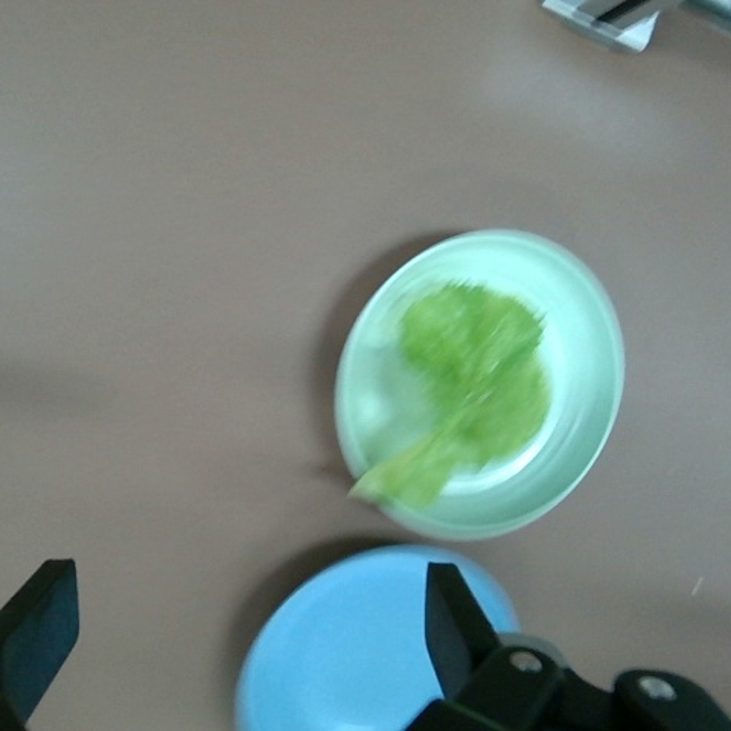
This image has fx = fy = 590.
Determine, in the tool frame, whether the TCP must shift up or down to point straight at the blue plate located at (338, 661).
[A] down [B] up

A

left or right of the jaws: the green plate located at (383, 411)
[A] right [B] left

A

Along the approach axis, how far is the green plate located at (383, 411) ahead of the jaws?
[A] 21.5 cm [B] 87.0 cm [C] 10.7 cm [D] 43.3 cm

A

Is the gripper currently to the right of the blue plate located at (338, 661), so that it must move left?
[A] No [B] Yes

A

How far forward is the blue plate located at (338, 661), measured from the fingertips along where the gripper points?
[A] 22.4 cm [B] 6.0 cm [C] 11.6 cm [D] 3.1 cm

A

